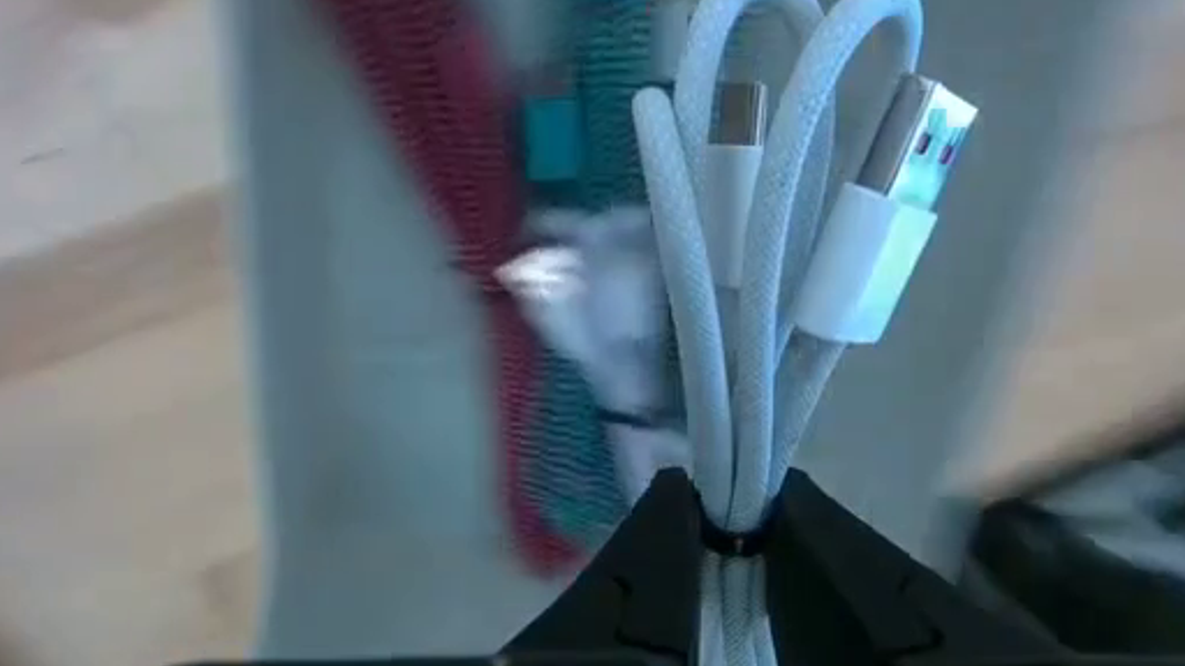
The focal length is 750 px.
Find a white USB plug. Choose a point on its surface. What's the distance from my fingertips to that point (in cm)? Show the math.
Where the fingertips would meet: pixel (726, 497), depth ≈ 11.0 cm
White USB plug: pixel (878, 223), depth ≈ 8.7 cm
Forward = object depth - fingertip depth = 8.7 - 11.0 = -2.3 cm
Right of the fingertips ≈ 1.6 cm
Down from the fingertips ≈ -3.6 cm
Total distance = √(forward² + right² + down²) = √((-2.3)² + 1.6² + (-3.6)²) = 4.6 cm
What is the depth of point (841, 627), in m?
0.071
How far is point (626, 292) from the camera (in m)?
0.167
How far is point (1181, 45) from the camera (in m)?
0.223
